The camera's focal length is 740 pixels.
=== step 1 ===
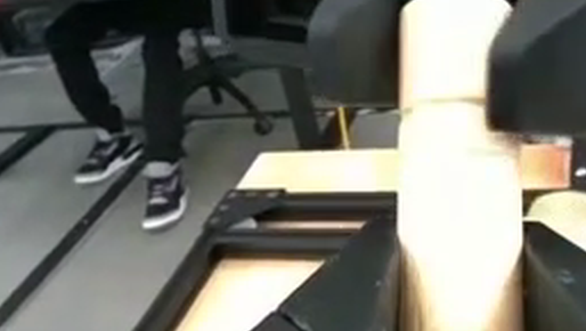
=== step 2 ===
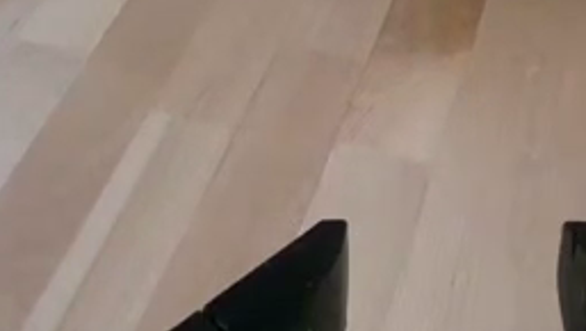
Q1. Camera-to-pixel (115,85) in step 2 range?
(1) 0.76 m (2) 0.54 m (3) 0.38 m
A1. 3

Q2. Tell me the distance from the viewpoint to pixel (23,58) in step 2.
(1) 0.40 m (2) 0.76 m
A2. 1

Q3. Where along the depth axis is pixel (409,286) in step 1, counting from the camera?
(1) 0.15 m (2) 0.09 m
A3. 2

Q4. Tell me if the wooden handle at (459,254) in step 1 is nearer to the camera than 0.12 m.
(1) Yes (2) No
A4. 1

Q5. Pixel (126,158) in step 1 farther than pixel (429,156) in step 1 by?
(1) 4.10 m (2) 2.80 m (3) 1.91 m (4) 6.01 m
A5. 2

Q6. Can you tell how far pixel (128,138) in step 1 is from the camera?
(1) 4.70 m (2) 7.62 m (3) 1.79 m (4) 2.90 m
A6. 4

